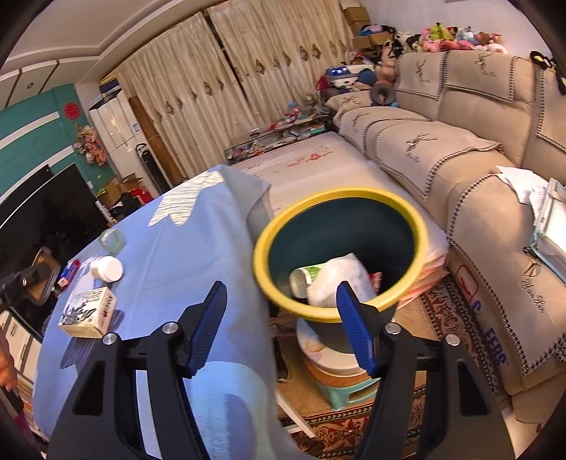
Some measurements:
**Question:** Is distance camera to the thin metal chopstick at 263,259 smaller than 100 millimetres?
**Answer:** no thin metal chopstick in this image

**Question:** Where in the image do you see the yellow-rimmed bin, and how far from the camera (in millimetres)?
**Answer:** 420,225, 231 millimetres

